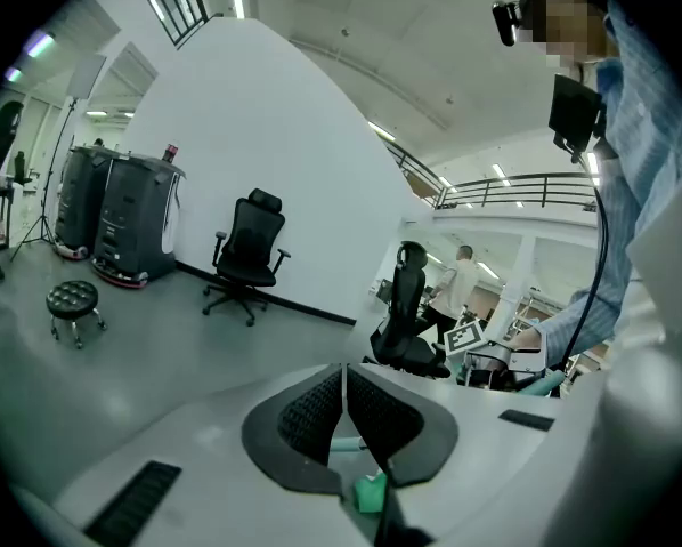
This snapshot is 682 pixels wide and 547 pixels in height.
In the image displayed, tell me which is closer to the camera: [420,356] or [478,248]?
[420,356]

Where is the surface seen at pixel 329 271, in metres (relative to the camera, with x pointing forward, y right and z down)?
(2.120, -0.148, -0.029)

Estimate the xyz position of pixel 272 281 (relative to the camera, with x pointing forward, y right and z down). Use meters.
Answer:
(1.416, -0.591, 0.066)

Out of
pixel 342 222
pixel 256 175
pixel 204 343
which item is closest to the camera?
pixel 204 343

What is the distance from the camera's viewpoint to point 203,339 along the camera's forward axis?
97.0 cm

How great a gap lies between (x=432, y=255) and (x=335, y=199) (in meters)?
5.06

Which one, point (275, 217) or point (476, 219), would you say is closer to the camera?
point (275, 217)

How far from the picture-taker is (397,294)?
1188 mm

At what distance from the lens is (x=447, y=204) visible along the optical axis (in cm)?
385.6

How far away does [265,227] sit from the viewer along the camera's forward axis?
167.5cm

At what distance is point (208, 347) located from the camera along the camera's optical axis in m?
0.93

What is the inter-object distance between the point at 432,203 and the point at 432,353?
13.992ft

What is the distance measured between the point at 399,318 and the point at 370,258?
4.168 feet

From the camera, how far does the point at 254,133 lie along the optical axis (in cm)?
143.0

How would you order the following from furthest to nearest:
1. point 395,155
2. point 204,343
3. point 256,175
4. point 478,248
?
point 478,248 > point 395,155 > point 256,175 > point 204,343

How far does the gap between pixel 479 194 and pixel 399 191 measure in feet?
8.55

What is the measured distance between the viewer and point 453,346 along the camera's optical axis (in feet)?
0.76

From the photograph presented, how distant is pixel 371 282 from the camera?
233.8cm

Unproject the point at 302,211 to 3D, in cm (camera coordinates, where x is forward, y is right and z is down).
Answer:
(184.5, -42.4, -68.9)

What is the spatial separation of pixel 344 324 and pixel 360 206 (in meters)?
1.55

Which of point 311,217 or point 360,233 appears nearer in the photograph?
point 311,217

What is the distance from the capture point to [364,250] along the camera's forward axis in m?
2.19

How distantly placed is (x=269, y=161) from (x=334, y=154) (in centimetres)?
72.0
